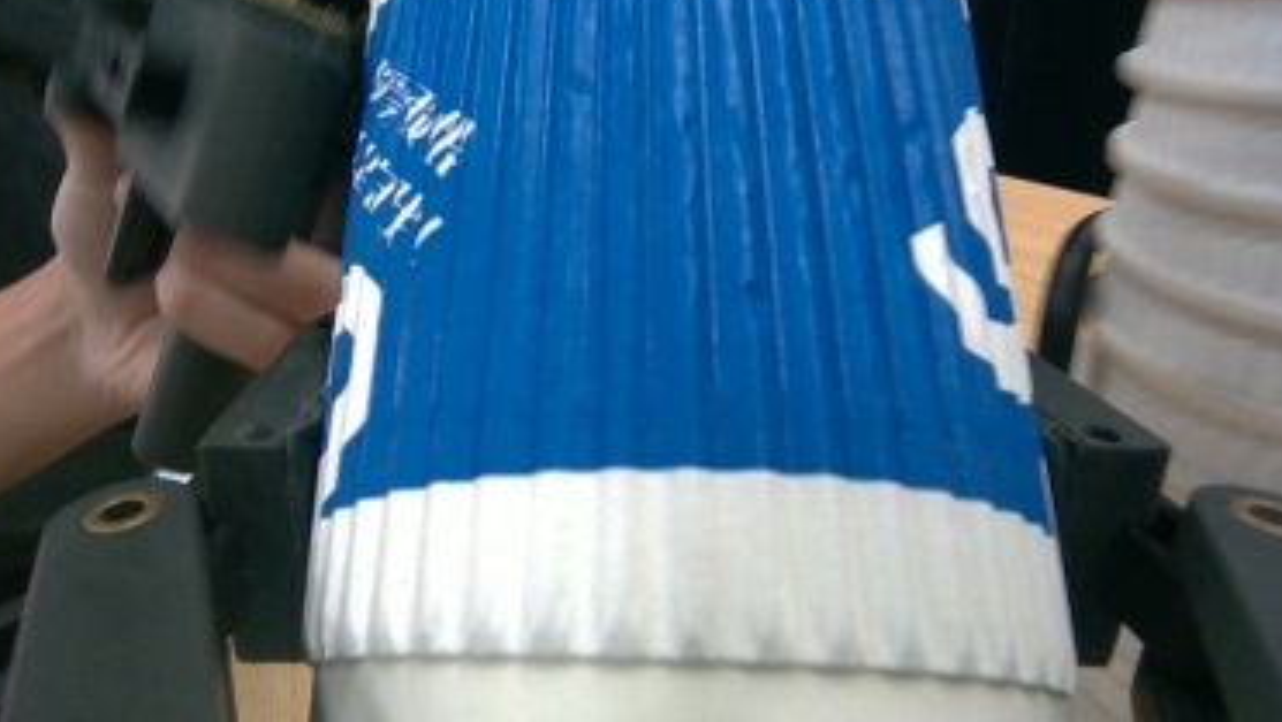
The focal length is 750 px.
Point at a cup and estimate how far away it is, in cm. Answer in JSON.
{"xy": [675, 240], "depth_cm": 6.4}
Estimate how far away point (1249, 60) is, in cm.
10.1
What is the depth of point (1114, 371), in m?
0.130
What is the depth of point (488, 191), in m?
0.067
